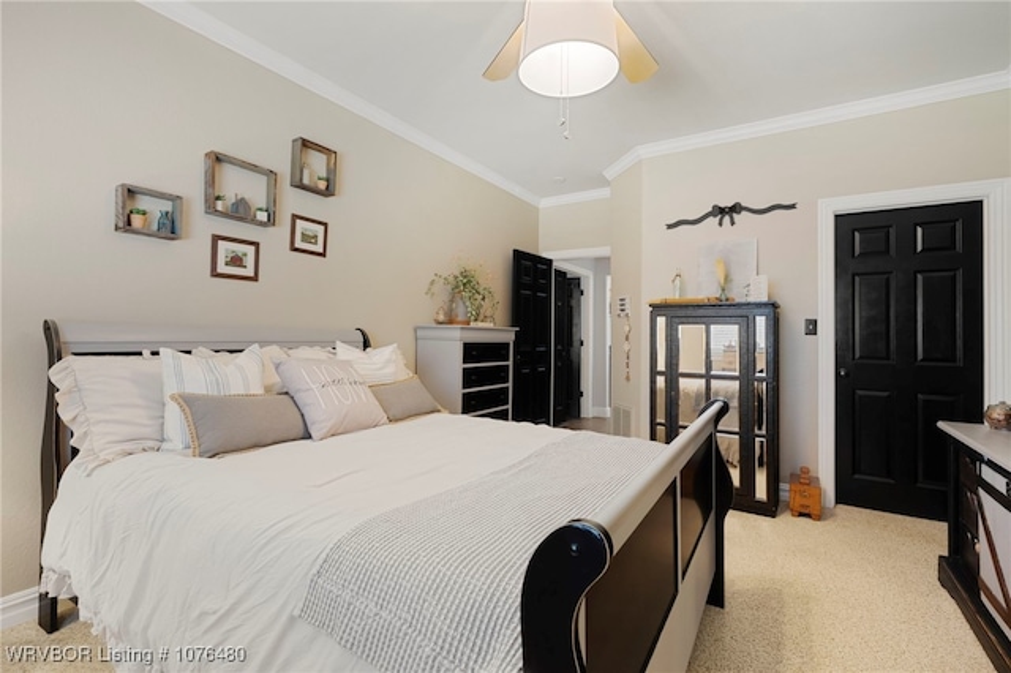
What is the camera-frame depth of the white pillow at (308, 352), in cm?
266.0
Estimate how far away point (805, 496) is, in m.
3.119
